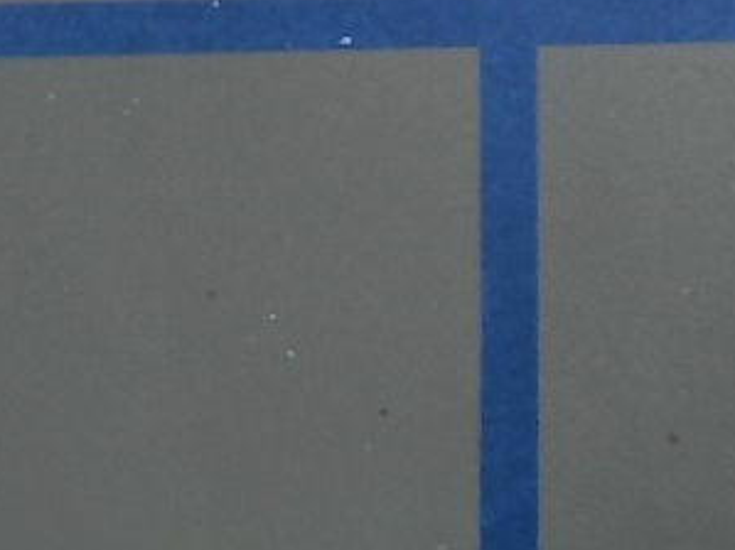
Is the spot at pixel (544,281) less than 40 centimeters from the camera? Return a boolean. true
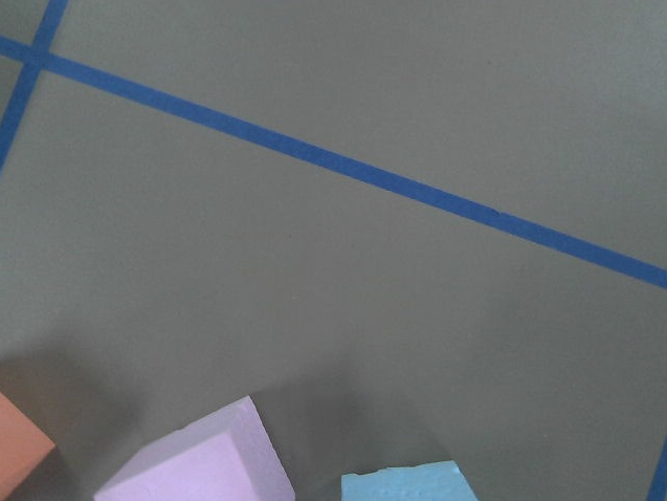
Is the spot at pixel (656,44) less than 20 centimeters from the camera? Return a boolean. false
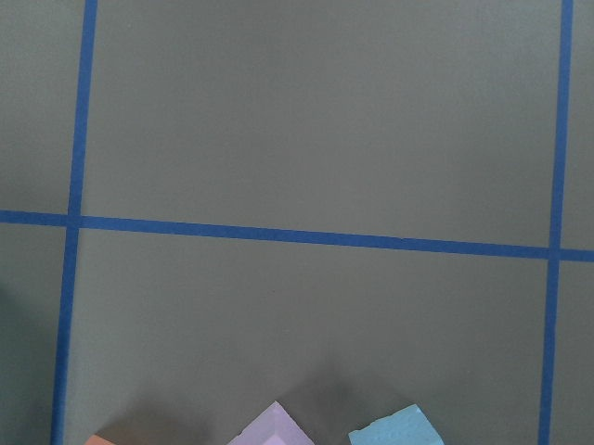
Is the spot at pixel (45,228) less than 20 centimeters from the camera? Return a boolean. false
